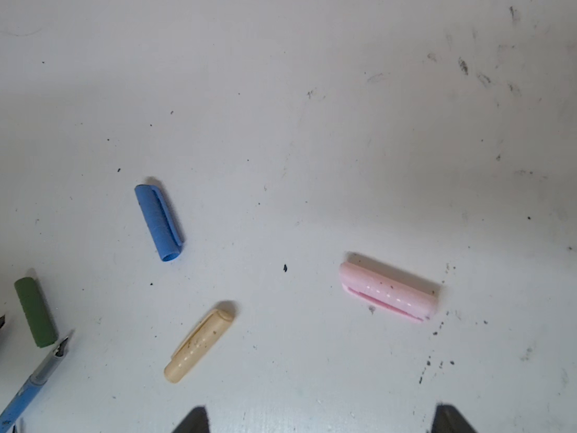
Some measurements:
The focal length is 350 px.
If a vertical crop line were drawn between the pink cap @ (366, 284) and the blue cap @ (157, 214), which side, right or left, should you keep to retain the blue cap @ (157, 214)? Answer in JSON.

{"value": "left"}

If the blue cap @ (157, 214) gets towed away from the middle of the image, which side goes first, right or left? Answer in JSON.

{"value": "left"}

